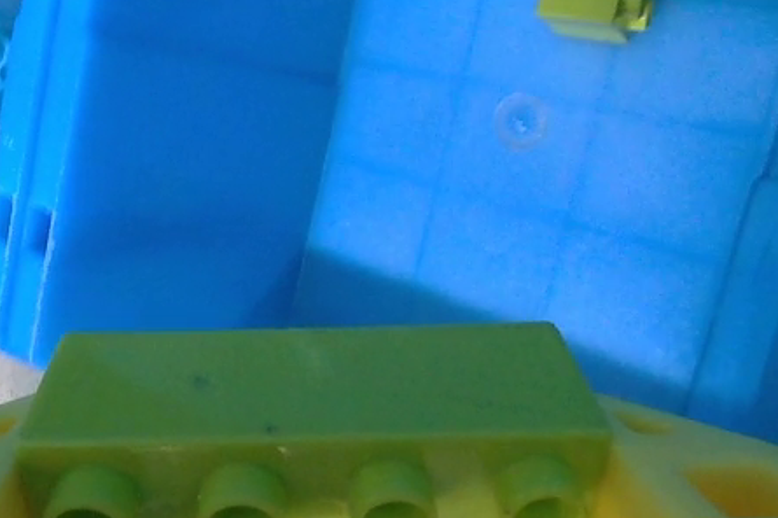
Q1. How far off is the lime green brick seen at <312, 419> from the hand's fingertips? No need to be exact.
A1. Approx. 2 cm

